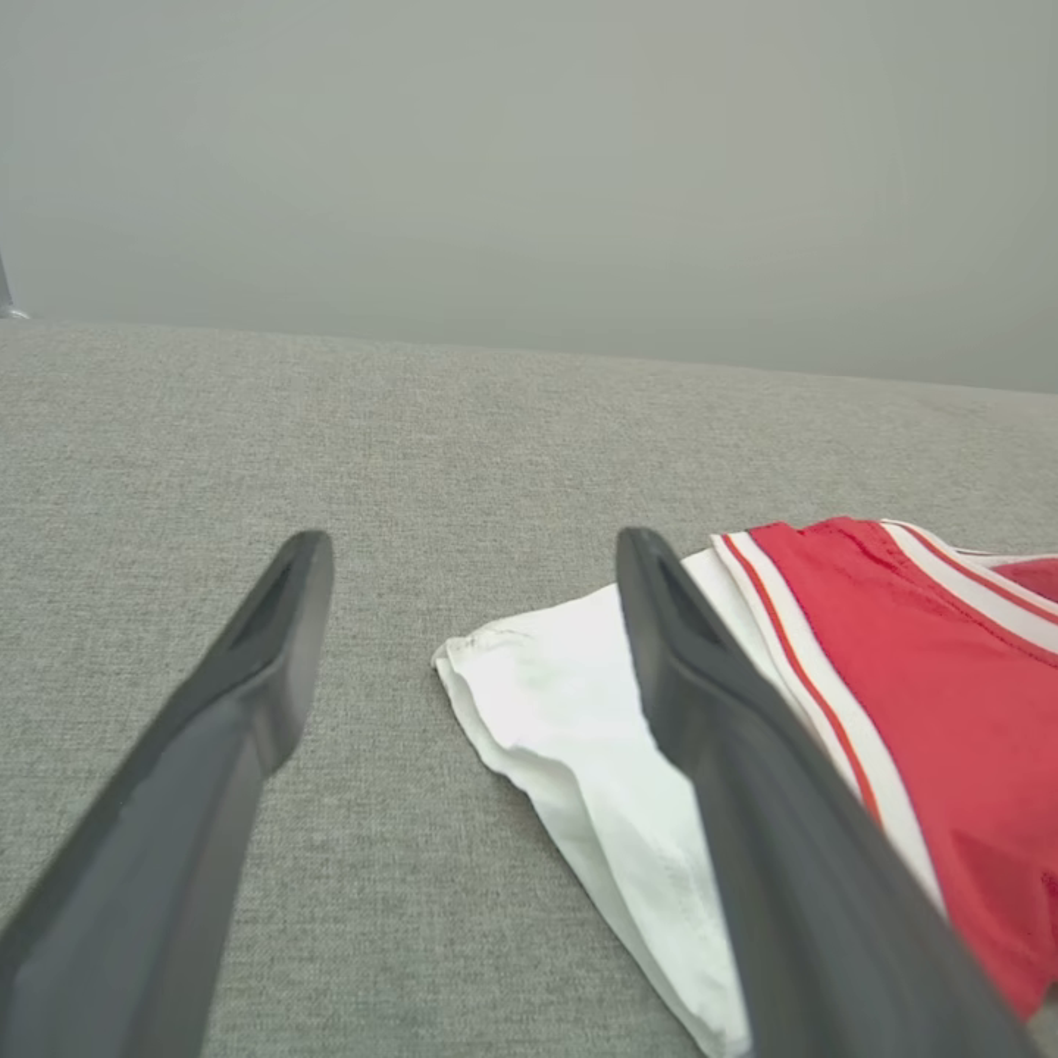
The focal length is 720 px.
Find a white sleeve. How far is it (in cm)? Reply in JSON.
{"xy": [538, 670], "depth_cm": 21.8}
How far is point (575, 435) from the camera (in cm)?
33.9
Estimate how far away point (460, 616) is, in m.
0.240
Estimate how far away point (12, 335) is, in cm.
38.4
